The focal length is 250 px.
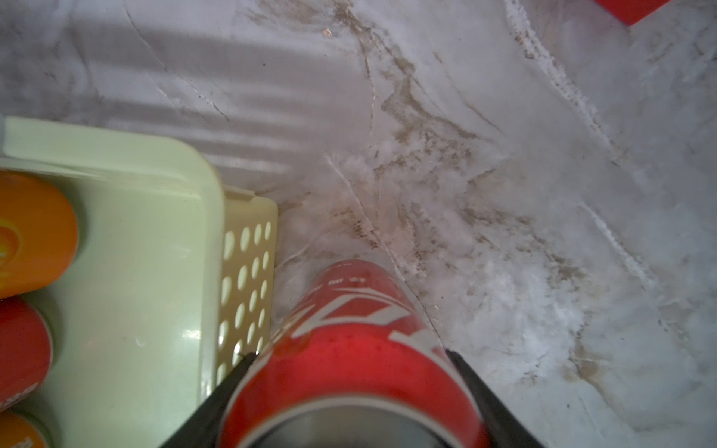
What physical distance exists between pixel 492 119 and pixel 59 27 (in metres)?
0.265

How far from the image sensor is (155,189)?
15.1 cm

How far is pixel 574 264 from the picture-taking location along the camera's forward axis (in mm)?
158

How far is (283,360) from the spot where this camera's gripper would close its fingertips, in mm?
49

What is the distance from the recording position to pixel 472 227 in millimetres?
157

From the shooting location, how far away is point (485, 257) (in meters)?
0.157

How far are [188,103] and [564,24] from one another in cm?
23.0

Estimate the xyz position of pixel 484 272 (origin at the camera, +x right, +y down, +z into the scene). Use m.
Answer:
(0.082, 0.029, 0.158)

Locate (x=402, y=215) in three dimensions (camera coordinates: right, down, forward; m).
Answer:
(0.030, -0.004, 0.156)

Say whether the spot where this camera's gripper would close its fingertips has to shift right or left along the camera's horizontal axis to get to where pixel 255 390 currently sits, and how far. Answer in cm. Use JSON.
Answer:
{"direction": "left", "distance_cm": 2.2}

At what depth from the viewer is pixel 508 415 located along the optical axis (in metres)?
0.067

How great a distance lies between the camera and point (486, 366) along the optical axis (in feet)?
0.529

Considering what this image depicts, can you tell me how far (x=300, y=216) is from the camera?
15.6 centimetres

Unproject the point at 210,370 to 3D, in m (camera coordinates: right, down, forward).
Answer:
(-0.043, 0.041, 0.075)

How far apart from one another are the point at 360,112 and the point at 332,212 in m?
0.059

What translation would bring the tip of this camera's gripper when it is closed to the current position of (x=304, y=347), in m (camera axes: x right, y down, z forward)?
(-0.012, -0.025, -0.039)

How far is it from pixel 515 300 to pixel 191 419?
0.172 meters

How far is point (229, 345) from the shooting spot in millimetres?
86

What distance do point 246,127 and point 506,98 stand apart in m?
0.159

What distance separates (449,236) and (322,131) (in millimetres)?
99

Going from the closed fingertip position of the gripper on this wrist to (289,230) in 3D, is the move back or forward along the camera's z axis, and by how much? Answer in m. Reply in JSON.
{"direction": "forward", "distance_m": 0.061}

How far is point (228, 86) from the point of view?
0.499ft
